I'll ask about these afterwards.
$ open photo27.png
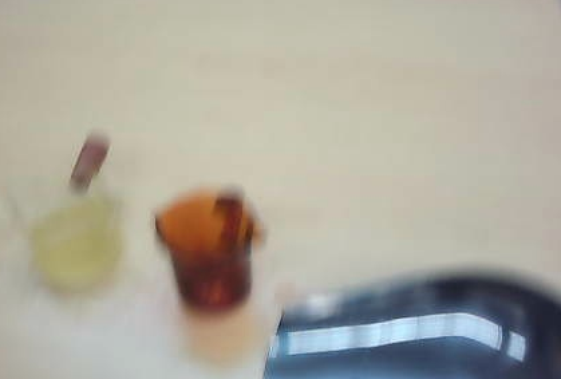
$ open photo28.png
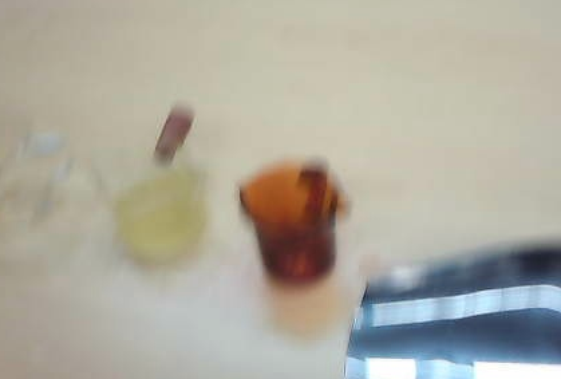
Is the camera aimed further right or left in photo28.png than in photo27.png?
left

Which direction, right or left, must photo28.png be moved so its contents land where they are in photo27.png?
left

